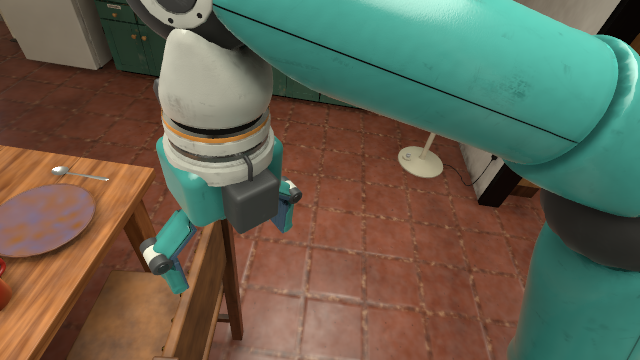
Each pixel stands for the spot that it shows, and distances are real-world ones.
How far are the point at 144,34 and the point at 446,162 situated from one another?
2391mm

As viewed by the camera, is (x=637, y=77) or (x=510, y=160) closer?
(x=637, y=77)

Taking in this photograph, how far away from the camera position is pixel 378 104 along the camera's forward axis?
155mm

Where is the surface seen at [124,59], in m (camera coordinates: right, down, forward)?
(-1.518, -0.936, 2.529)

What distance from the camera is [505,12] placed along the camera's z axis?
0.14 meters

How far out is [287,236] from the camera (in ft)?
5.76

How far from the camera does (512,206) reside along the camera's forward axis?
2145 millimetres

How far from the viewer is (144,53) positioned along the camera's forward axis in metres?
2.47

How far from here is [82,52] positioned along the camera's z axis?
97.27 inches

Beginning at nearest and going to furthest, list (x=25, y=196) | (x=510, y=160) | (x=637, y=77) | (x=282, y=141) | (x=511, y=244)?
(x=637, y=77), (x=510, y=160), (x=25, y=196), (x=511, y=244), (x=282, y=141)

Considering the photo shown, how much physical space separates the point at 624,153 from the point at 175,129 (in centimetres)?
22.8

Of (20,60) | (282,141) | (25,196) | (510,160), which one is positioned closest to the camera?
(510,160)

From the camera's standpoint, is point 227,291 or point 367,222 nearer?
point 227,291

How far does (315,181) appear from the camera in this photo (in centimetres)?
207.5

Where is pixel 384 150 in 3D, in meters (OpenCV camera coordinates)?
(0.473, -0.216, 2.389)

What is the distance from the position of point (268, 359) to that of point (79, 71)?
2.67 metres

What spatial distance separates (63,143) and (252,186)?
241.1cm

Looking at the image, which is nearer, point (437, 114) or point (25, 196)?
point (437, 114)

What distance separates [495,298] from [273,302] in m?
1.12

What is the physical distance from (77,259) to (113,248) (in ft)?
3.19

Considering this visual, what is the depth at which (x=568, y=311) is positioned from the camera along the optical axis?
0.24m

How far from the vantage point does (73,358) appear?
2.825 ft

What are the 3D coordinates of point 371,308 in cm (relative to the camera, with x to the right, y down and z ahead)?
(24.3, 60.5, 153.5)
